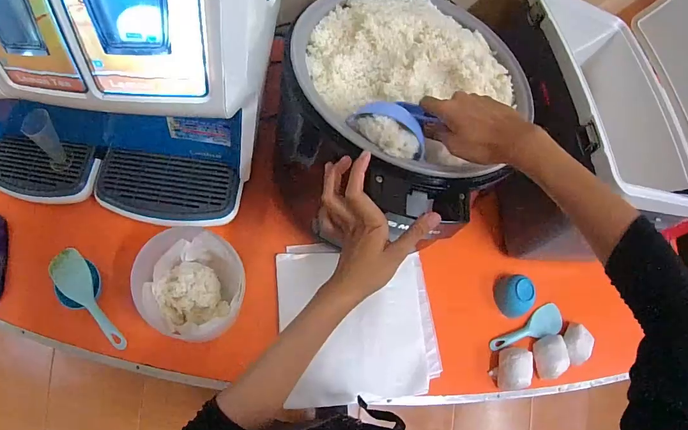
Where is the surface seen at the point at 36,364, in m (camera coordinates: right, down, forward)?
(-1.213, 0.640, 1.142)

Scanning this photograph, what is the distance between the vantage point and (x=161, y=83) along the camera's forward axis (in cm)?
30.7

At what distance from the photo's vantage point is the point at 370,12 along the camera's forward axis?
50.6 centimetres

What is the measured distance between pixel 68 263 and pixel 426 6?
28.63 inches

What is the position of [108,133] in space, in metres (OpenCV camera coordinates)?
(-0.411, -0.140, 0.590)

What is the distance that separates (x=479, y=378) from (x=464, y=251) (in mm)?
258

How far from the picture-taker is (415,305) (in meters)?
0.711

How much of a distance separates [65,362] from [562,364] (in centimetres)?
154.0

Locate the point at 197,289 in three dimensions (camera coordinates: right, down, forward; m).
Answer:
(-0.221, 0.116, 0.564)

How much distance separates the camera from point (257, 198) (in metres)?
0.693

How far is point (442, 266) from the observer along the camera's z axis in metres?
0.750

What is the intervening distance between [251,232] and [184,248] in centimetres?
12.3

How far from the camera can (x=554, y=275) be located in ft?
4.339

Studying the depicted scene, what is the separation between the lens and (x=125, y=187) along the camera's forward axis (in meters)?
0.592

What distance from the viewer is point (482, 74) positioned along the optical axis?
0.498 meters

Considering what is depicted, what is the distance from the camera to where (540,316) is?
0.750m
